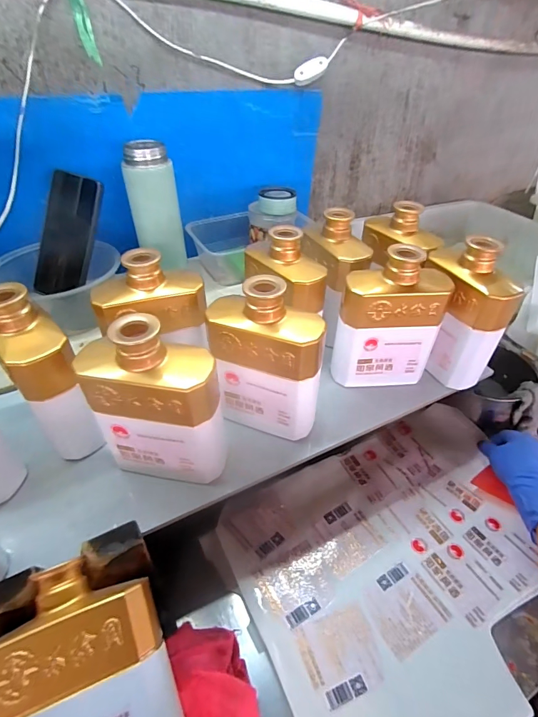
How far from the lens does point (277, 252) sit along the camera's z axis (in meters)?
0.421

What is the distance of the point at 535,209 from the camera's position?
1012 millimetres

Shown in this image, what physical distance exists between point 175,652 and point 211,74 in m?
0.692

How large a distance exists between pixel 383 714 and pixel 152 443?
312mm

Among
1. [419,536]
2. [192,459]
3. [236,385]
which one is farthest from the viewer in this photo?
[419,536]

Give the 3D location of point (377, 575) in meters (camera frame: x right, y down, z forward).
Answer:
(0.120, 0.239, 0.414)

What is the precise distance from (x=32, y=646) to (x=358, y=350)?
37.1cm

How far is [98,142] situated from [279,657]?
25.47 inches

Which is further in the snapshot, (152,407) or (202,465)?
(202,465)

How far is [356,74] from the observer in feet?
2.077

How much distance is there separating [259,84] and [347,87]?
0.550 ft

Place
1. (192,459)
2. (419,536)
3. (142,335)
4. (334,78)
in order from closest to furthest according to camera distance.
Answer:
(142,335)
(192,459)
(419,536)
(334,78)

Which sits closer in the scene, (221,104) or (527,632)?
(527,632)

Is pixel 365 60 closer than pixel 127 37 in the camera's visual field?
No

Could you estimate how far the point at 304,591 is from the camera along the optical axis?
15.81 inches

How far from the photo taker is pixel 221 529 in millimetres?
451

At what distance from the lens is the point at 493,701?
13.03 inches

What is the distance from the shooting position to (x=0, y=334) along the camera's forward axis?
0.320 m

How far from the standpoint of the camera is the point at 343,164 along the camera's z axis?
73.7 cm

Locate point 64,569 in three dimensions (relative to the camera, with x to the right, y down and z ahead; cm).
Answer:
(-15.1, 15.6, 27.7)

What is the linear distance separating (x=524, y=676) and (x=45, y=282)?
0.688m

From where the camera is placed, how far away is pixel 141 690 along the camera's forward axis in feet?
0.806

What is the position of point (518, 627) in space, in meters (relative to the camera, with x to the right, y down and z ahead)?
(0.250, 0.270, 0.376)
